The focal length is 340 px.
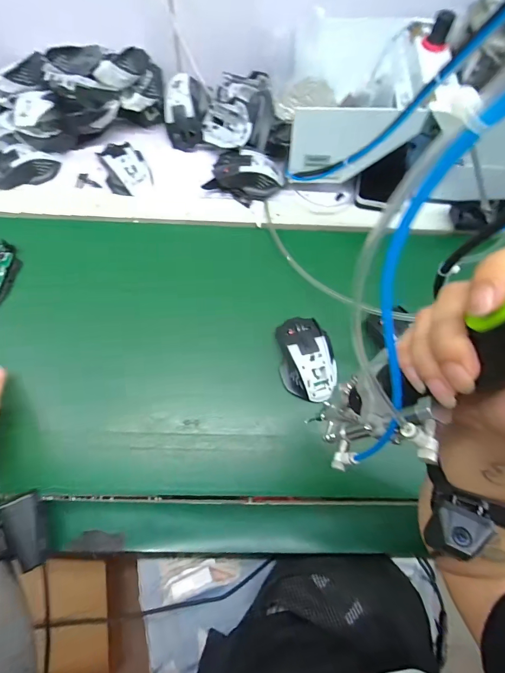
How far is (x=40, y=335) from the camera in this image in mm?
643

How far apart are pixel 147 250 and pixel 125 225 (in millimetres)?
61

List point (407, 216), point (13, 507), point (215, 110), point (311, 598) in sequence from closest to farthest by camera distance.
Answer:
point (407, 216) → point (13, 507) → point (311, 598) → point (215, 110)

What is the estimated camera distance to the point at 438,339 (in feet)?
0.557

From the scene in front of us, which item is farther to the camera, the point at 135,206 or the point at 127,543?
the point at 135,206

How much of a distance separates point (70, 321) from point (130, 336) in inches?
4.58

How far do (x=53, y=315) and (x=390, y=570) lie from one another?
27.71 inches

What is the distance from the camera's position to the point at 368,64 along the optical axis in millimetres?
557

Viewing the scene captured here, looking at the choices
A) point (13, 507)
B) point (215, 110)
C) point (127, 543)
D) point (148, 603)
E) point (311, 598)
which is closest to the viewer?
point (13, 507)

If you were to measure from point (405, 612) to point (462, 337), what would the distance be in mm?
472

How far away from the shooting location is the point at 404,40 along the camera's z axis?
51.8 cm

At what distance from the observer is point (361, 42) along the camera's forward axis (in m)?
0.561

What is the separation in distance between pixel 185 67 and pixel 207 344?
0.505 metres

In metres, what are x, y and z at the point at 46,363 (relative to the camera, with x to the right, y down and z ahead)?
(-0.390, 0.051, 0.650)

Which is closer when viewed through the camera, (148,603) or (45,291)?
(148,603)

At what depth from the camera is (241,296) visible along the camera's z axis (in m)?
0.702

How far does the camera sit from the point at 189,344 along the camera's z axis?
0.732 m

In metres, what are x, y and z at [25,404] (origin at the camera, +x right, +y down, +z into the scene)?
(-0.411, 0.123, 0.621)

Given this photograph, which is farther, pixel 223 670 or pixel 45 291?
pixel 45 291

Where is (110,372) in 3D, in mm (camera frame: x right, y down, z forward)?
(-292, 74, 705)

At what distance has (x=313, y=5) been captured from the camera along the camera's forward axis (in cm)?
58.3

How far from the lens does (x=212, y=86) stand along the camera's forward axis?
1.938 feet

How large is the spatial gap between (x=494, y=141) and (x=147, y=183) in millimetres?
508
